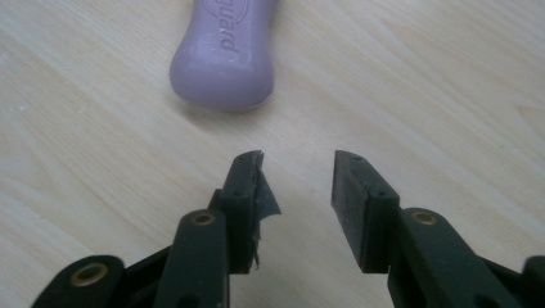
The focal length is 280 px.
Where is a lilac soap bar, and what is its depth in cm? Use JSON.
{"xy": [221, 75], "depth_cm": 12.5}
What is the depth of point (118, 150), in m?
0.146
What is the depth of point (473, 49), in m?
0.175
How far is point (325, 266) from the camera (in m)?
0.141
